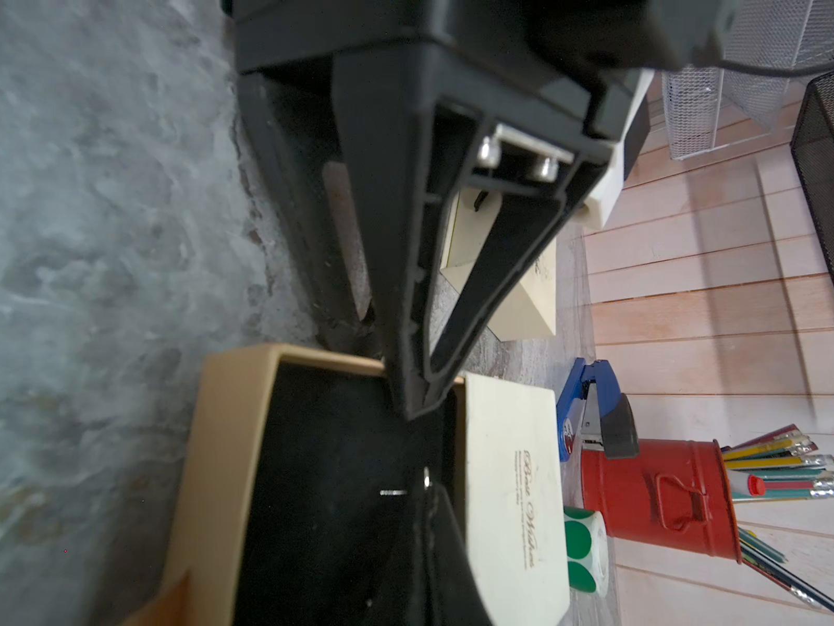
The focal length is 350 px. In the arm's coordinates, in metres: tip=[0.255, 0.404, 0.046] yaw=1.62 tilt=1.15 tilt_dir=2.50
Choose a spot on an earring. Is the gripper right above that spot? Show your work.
Earring: pixel (425, 477)
Where the gripper would land: (346, 496)
Gap right in the picture ≈ 0.002 m
Gap up in the picture ≈ 0.007 m
Picture right, in the arm's axes = (cos(yaw), sin(yaw)) = (cos(1.62), sin(1.62)) = (-0.049, 0.999)
Picture up, in the arm's axes = (-sin(yaw), cos(yaw)) = (-0.999, -0.049)
Move = gap right × picture right + gap up × picture up = 0.002 × (-0.049, 0.999) + 0.007 × (-0.999, -0.049) = (-0.007, 0.002) m
Goal = tip + move = (0.255, 0.404) + (-0.007, 0.002) = (0.248, 0.406) m
Length of the move = √((-0.007)² + 0.002²) = 0.007 m
Lined up (within 0.02 m)? 0.007 < 0.02, so yes
